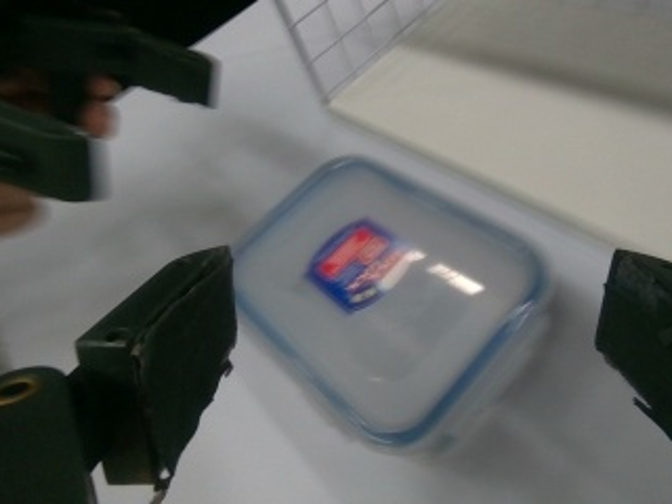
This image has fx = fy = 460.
Please report the distance between the lens and the spot at (498, 404).
(A) 43 centimeters
(B) 66 centimeters
(C) 28 centimeters
(D) 18 centimeters
D

How far away from the viewer does the spot at (660, 64) sit?
(A) 12 centimeters
(B) 6 centimeters
(C) 23 centimeters
C

So is the spot at (358, 282) further from the camera than 30 centimeters, would you say?
(A) No
(B) Yes
A

How much distance separates the camera from the spot at (616, 93)?
(A) 47 centimeters
(B) 23 centimeters
B

